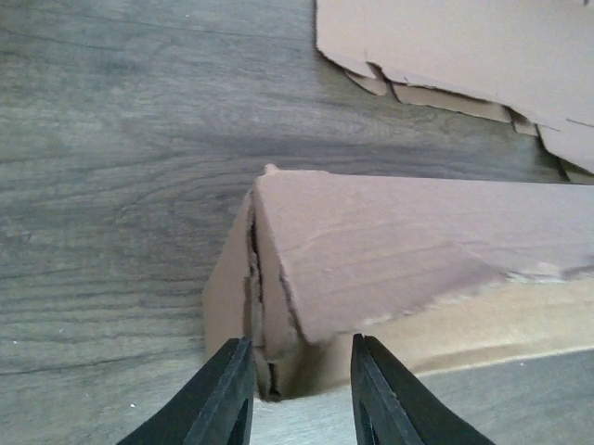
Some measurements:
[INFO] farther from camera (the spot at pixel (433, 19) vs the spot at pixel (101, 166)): the spot at pixel (433, 19)
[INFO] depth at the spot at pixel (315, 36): 394 millimetres
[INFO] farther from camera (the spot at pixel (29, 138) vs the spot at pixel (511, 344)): the spot at pixel (29, 138)
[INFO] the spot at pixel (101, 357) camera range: 239 millimetres
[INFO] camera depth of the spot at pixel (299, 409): 268 millimetres
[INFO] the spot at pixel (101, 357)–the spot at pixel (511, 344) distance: 240 millimetres
